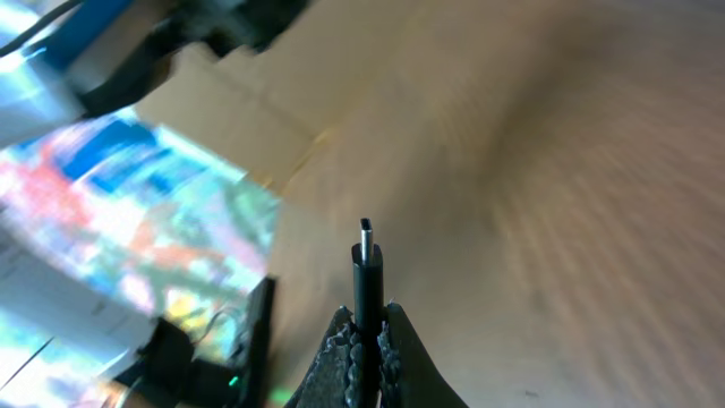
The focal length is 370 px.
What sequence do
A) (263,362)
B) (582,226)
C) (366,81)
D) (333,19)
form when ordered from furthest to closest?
(366,81), (333,19), (263,362), (582,226)

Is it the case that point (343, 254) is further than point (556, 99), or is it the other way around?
point (343, 254)

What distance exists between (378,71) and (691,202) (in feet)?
2.19

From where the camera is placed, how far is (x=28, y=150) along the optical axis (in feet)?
2.94

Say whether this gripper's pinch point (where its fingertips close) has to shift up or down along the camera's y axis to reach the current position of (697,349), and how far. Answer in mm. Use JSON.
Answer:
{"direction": "down", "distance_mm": 29}

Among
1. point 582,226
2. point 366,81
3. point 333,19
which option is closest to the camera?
point 582,226

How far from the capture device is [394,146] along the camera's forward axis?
52.5cm

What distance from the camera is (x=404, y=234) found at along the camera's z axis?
39.2cm

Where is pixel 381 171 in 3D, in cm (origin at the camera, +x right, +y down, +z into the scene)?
(3.2, -4.3, 52.3)

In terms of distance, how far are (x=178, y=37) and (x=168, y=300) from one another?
3.813 feet

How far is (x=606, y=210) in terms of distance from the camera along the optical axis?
8.76 inches

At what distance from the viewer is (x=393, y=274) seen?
37.1 centimetres

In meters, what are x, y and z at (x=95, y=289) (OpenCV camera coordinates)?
(-0.297, 0.099, 0.411)

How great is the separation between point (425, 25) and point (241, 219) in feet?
2.26

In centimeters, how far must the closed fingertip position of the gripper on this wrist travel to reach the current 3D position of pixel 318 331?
36.8

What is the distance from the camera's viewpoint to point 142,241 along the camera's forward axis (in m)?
1.07

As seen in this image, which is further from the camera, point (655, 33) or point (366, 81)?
point (366, 81)

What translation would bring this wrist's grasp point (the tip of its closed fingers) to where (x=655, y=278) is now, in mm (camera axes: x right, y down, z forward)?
(150, 4, 89)

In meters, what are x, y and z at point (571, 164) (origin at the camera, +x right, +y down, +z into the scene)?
(0.151, -0.027, 0.260)

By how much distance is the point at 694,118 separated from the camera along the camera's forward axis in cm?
20.7

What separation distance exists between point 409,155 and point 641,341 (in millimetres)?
332

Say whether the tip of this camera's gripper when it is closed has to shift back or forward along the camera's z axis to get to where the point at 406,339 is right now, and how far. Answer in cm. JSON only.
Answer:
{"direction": "back", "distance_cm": 2.1}

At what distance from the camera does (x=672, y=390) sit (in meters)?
0.16

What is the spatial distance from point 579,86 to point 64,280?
0.53 meters

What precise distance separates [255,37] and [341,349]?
0.594 ft

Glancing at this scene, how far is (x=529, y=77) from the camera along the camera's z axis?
35.0 centimetres

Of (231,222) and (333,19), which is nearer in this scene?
(333,19)
